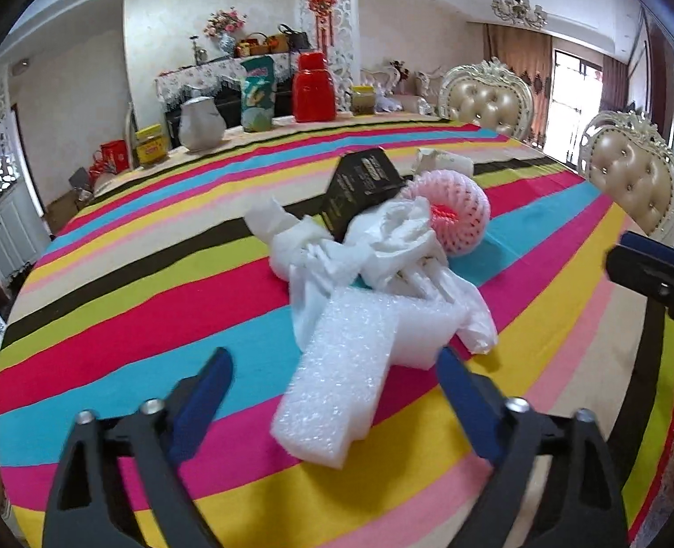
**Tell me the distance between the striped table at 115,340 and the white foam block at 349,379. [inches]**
About 8.1 in.

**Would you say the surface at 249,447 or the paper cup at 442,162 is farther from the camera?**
I think the paper cup at 442,162.

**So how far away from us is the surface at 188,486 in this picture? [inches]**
Estimated at 3.8 in.

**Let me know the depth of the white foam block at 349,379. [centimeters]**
I'd estimate 10.0 cm.

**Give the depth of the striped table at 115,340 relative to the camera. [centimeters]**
Depth: 17.0 cm.

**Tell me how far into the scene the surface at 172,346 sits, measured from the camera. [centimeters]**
17.0 cm or so.

